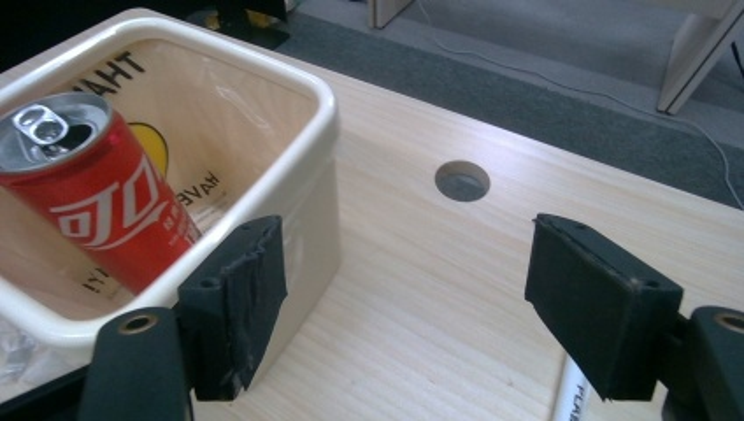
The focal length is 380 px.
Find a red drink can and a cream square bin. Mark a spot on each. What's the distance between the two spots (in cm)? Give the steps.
Red drink can: at (78, 171), depth ≈ 16.3 cm
Cream square bin: at (262, 106), depth ≈ 23.1 cm
Difference across the image ≈ 7.7 cm
Depth difference = 23.1 − 16.3 = 6.8 cm
Total distance = √(difference across the image² + depth difference²) = √(7.7² + 6.8²) = 10.3 cm
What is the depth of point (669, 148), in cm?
127.0
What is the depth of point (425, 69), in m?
1.53
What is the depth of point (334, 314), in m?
0.28
